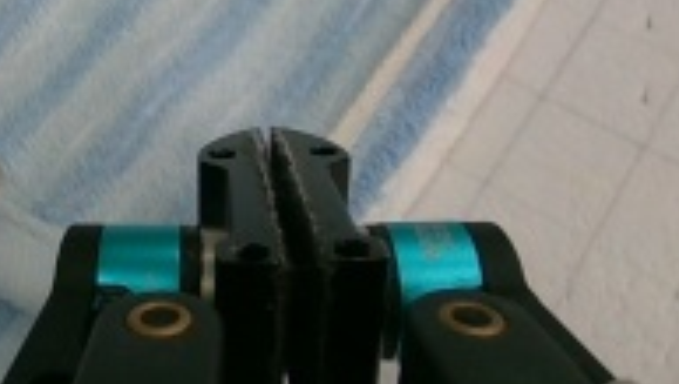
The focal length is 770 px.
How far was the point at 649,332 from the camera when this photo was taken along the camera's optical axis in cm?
13.4

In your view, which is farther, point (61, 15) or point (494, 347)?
point (61, 15)

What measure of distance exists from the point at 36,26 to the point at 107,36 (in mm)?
15

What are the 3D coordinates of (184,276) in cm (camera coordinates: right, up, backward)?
(-1.7, -0.9, -8.1)

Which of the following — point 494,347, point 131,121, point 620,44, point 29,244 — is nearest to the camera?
point 494,347

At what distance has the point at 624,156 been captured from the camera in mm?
151

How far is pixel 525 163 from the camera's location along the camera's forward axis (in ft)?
0.482

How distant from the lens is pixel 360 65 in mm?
153

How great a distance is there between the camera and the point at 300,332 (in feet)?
0.278

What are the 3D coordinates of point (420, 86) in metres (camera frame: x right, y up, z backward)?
(0.015, 0.020, -0.152)

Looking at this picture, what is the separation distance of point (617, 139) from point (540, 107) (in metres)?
0.014

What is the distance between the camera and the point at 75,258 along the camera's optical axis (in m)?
0.080

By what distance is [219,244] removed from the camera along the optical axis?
81mm

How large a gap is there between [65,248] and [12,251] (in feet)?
0.142

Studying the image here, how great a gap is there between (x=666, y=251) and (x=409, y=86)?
0.170ft

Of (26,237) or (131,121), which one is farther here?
(131,121)

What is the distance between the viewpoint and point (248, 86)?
147mm

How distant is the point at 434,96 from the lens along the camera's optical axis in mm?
151

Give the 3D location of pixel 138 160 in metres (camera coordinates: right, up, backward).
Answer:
(-0.037, 0.006, -0.136)

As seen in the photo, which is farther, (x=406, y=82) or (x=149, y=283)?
(x=406, y=82)

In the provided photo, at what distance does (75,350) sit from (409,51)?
0.103m

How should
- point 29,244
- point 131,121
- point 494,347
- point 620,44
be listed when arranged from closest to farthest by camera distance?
point 494,347 → point 29,244 → point 131,121 → point 620,44

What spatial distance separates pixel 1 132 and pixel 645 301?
4.51 inches
